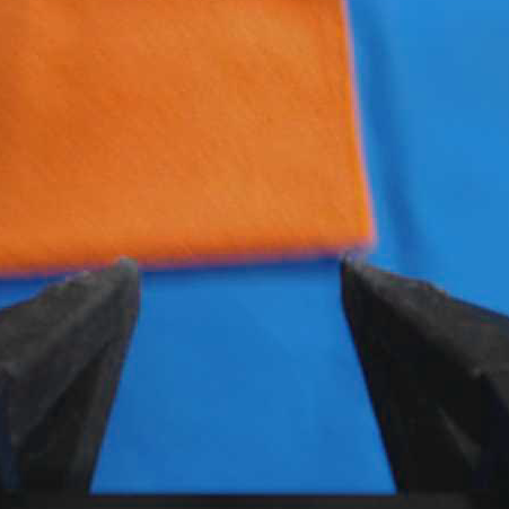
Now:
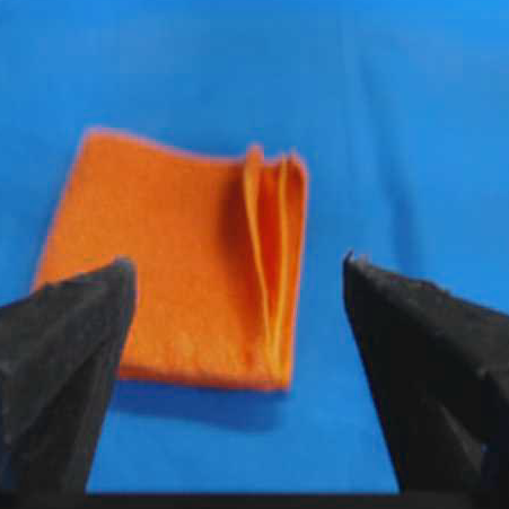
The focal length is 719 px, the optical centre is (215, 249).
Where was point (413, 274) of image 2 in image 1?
[396, 150]
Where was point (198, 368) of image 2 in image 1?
hidden
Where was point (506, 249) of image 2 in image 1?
out of view
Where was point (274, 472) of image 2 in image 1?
[224, 414]
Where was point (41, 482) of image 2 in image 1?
on the gripper
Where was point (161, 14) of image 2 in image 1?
out of view
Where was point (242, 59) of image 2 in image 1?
out of view
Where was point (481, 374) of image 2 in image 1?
on the gripper
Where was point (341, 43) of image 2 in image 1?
out of view
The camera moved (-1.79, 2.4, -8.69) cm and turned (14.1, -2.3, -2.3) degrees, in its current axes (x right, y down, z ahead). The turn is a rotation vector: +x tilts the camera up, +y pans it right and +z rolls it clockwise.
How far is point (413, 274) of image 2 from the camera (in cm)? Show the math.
Match in image 1: (396, 150)
Lens distortion: small
Corrected for the turn = (396, 150) rotated by (-14.1, 2.3, 2.3) degrees = (427, 336)
Parallax in y = 336 - 274 = 62 px
Pixels from centre = 336 - 249 = 87 px
Depth = (focal length × move down - pixels from centre × move ahead) / parallax = (719 × 2.4 - 87 × (-8.69)) / 62 = (1725.6 - (-756.03)) / 62 = 2481.63 / 62 = 40.0 cm
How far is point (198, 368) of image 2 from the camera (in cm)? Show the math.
Match in image 1: hidden, so can't triangulate
Depth ≈ 36.0 cm
